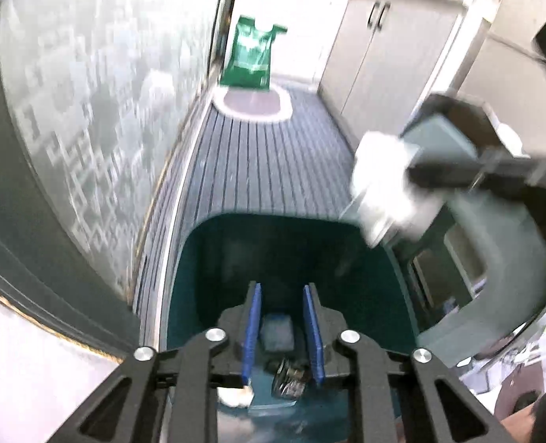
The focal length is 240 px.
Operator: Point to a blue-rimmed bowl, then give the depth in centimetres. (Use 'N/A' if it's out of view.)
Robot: N/A
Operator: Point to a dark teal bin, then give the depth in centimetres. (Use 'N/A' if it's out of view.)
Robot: (205, 266), 27.1 centimeters
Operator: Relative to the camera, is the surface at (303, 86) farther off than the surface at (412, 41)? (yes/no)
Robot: Yes.
